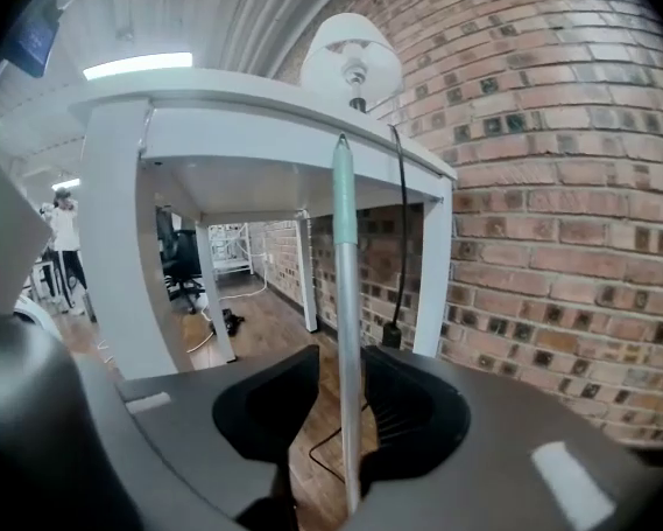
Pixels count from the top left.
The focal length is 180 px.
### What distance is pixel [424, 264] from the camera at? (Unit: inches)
15.1 inches.

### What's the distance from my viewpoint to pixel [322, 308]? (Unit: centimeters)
104.3 centimeters.

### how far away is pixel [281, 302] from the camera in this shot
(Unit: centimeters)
159.4 centimeters.

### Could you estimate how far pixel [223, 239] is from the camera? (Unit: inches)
99.2 inches.

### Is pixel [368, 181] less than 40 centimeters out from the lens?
Yes.

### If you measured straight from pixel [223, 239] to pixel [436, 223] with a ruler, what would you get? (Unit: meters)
2.929 meters.

